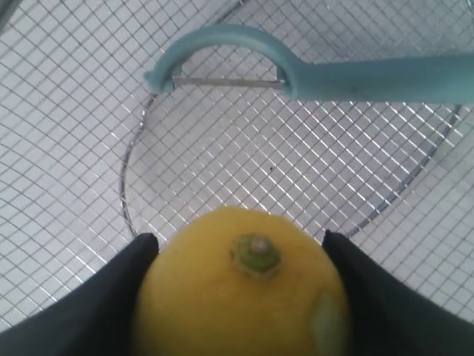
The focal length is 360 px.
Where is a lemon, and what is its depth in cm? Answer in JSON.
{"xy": [241, 285], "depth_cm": 8.3}
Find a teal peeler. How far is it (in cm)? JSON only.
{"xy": [440, 79], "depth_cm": 16.3}
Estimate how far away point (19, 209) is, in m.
0.187
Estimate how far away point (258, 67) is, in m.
0.192
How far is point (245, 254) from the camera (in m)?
0.088
